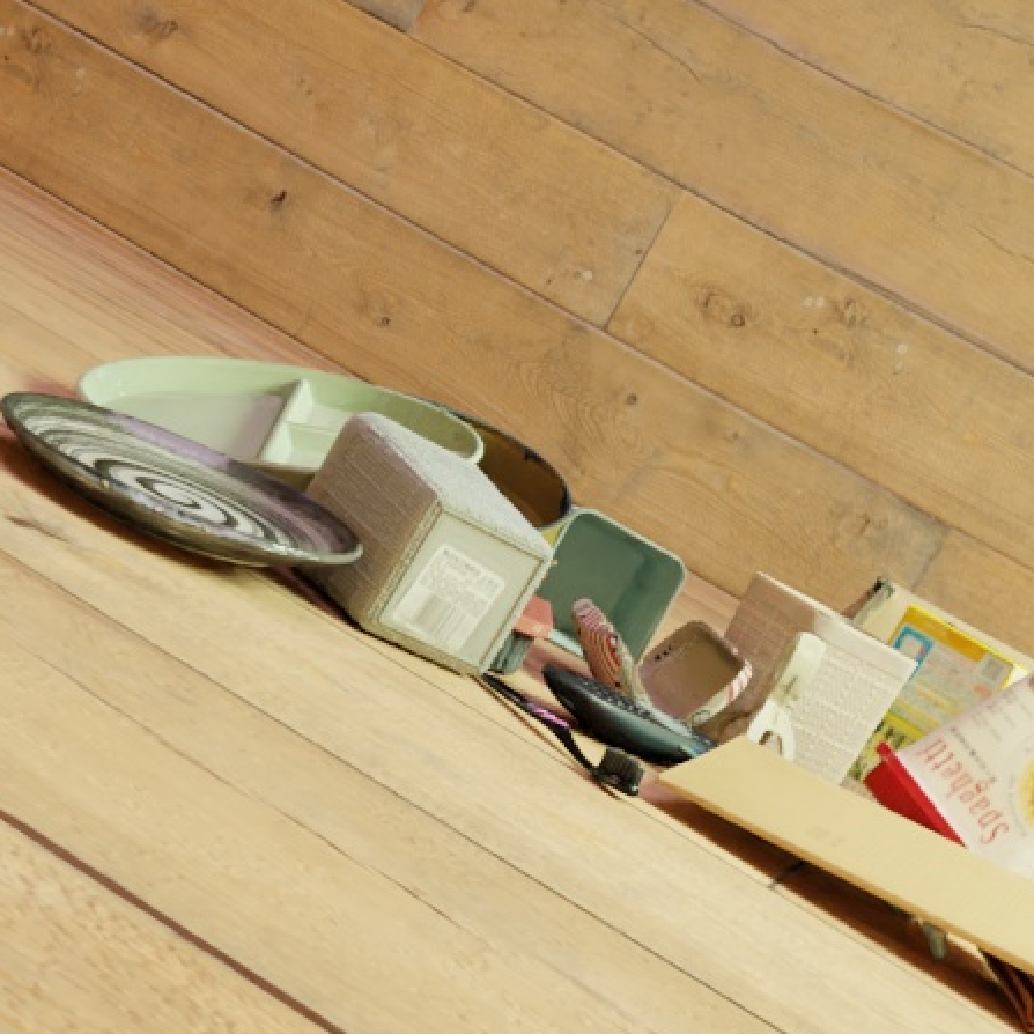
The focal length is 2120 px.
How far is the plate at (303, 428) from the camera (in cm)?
120.4
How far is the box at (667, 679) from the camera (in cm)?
125.6
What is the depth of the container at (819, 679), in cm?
130.1
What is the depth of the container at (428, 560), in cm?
107.1
